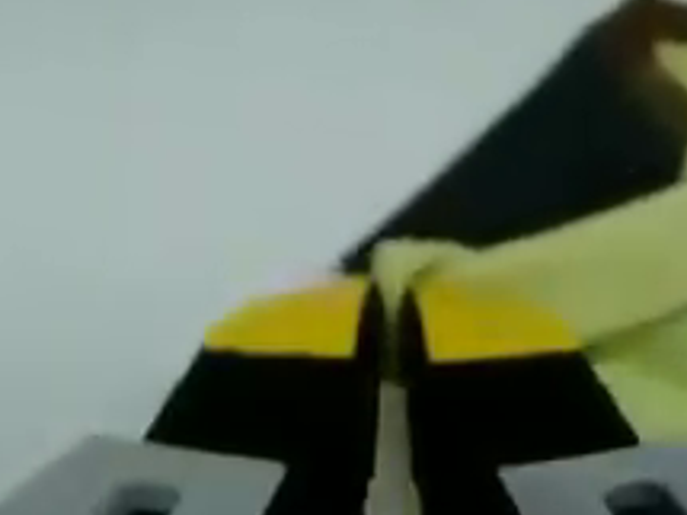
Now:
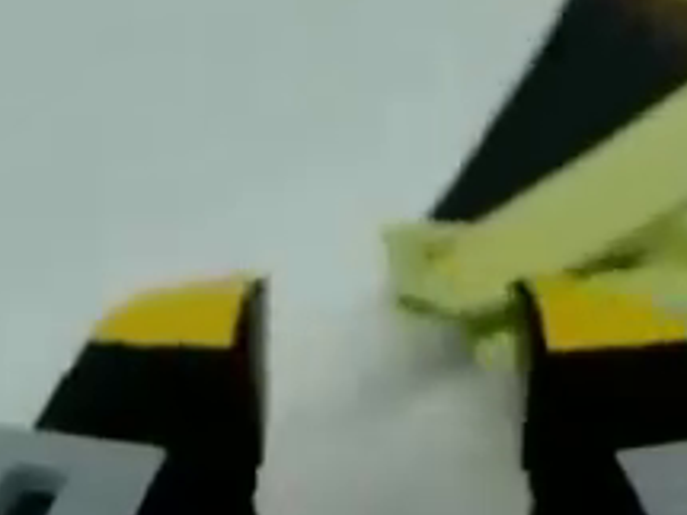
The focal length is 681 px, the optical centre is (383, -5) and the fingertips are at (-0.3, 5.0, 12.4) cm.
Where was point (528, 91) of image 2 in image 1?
[513, 122]
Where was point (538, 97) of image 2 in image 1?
[520, 135]
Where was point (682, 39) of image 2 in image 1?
[665, 124]
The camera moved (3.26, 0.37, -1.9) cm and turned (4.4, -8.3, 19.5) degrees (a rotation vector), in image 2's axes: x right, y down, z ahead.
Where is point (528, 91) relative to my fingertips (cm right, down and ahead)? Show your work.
Match in image 1: (513, 122)
Lens distortion: small
Corrected for the turn = (513, 122) rotated by (-4.4, 8.3, -19.5) degrees = (667, 111)
Shift in x = 667 - 528 = 139 px
Pixels from centre = 667 - 383 = 284 px
Depth = (focal length * move right - pixels from centre * move ahead) / shift = (681 * 3.26 - 284 * (-1.9)) / 139 = (2220.06 - (-539.6)) / 139 = 2759.66 / 139 = 19.9 cm
Right of the camera = (x - centre x) * depth / focal length = (528 - 383) * 19.9 / 681 = 4.2 cm
Down from the camera = (y - centre y) * depth / focal length = (91 - (-5)) * 19.9 / 681 = 2.8 cm
From the fingertips = (right, down, depth) - fingertips = (4.2, 2.8, 19.9) - (-0.3, 5.0, 12.4) = (4.5, -2.2, 7.5) cm
Between the fingers? no
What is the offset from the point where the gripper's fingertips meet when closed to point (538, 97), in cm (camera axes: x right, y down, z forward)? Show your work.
Match in image 1: (520, 135)
Lens distortion: small
Corrected for the turn = (520, 135) rotated by (-4.4, 8.3, -19.5) degrees = (679, 122)
Shift in x = 679 - 538 = 141 px
Pixels from centre = 679 - 383 = 296 px
Depth = (focal length * move right - pixels from centre * move ahead) / shift = (681 * 3.26 - 296 * (-1.9)) / 141 = (2220.06 - (-562.4)) / 141 = 2782.46 / 141 = 19.7 cm
Right of the camera = (x - centre x) * depth / focal length = (538 - 383) * 19.7 / 681 = 4.5 cm
Down from the camera = (y - centre y) * depth / focal length = (97 - (-5)) * 19.7 / 681 = 3.0 cm
From the fingertips = (right, down, depth) - fingertips = (4.5, 3.0, 19.7) - (-0.3, 5.0, 12.4) = (4.8, -2.0, 7.3) cm
Between the fingers? no
